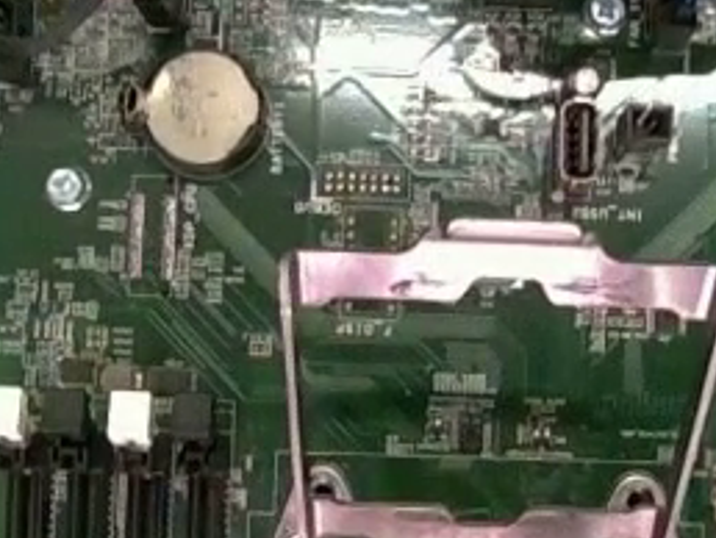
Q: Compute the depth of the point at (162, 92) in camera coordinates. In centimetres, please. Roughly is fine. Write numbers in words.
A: Twenty centimetres
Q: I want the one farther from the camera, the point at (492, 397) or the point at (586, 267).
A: The point at (492, 397)
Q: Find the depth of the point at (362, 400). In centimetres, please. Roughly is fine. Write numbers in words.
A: Nineteen centimetres
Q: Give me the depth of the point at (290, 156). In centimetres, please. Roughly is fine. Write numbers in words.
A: Twenty centimetres
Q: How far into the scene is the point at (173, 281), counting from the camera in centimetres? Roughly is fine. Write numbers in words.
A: Twenty centimetres
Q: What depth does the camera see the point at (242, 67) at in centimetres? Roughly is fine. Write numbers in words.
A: Twenty centimetres
